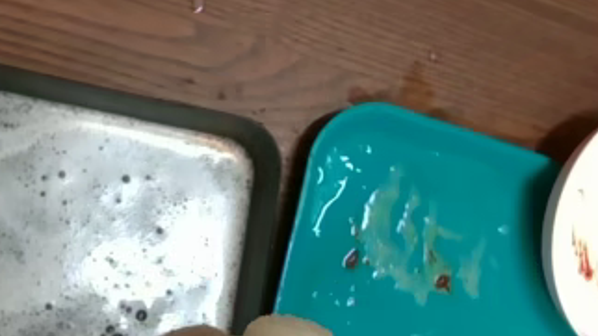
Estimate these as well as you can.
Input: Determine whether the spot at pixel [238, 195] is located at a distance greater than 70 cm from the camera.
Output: No
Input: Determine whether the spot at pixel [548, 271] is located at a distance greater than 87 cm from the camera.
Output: No
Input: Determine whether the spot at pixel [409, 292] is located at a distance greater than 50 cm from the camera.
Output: No
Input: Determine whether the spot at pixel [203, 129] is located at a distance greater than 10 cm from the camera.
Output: Yes
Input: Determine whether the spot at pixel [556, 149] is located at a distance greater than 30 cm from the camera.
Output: Yes
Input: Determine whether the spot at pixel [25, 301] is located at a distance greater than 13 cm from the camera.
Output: Yes
